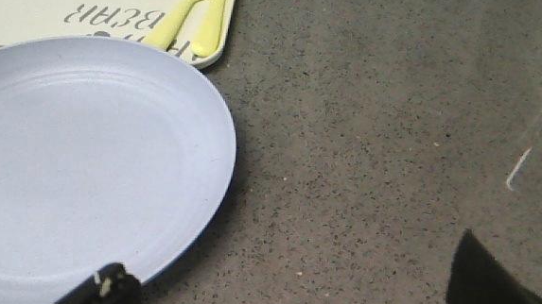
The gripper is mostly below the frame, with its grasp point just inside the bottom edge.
1. Estimate the straight-line distance from the gripper tips to the plate at column 109, row 141.
A: 26 centimeters
B: 12 centimeters
C: 6 centimeters
D: 55 centimeters
A: 26 centimeters
